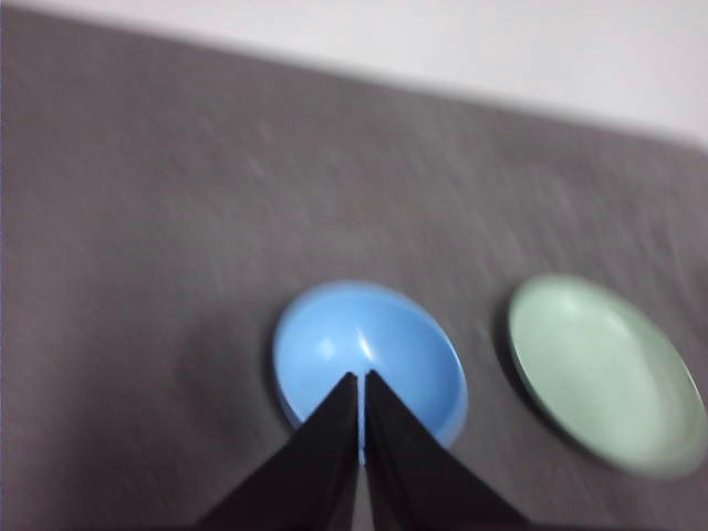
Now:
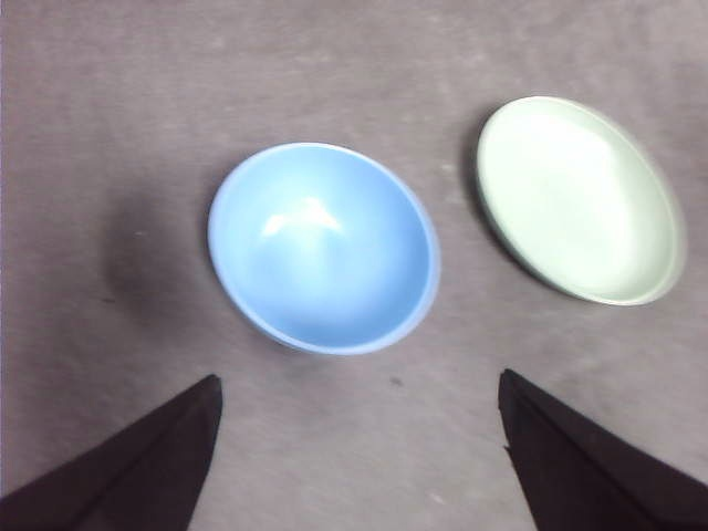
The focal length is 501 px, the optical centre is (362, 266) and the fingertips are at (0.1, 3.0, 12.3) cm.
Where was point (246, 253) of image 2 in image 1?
[303, 372]
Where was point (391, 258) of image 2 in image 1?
[425, 395]
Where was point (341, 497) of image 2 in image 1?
out of view
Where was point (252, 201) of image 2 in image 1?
[313, 331]
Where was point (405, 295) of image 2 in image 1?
[435, 425]
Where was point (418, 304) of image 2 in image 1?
[446, 432]
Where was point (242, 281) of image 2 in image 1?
[296, 394]
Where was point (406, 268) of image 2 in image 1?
[437, 404]
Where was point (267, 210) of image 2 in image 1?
[323, 341]
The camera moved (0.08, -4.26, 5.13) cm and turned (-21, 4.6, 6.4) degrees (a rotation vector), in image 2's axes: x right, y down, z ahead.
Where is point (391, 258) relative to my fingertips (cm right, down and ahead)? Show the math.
Same point in image 1: (425, 395)
Lens distortion: small
Corrected for the turn = (425, 395) rotated by (21, -4.6, -6.4) degrees = (386, 203)
Parallax in y = 203 - 258 = -55 px
Pixels from centre = 203 - 266 = -63 px
Depth = (focal length · move down - pixels from centre · move ahead) / parallax = (501 · (-4.26) - (-63) · 5.13) / (-55) = (-2134.26 - (-323.19)) / (-55) = -1811.07 / (-55) = 32.9 cm
Right of the camera = (x - centre x) · depth / focal length = (391 - 362) · 32.9 / 501 = 1.9 cm
Down from the camera = (y - centre y) · depth / focal length = (258 - 266) · 32.9 / 501 = -0.5 cm
From the fingertips = (right, down, depth) - fingertips = (1.9, -0.5, 32.9) - (0.1, 3.0, 12.3) = (1.8, -3.5, 20.6) cm
Would the fingertips close on that exact spot? no
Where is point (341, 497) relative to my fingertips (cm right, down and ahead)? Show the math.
Same point in image 1: out of view, so can't triangulate
Depth by eye ≈ 29.5 cm
Right of the camera = (x - centre x) · depth / focal length = (341 - 362) · 29.5 / 501 = -1.2 cm
Down from the camera = (y - centre y) · depth / focal length = (497 - 266) · 29.5 / 501 = 13.6 cm
From the fingertips = (right, down, depth) - fingertips = (-1.2, 13.6, 29.5) - (0.1, 3.0, 12.3) = (-1.3, 10.6, 17.2) cm
Would the fingertips close on that exact spot? no
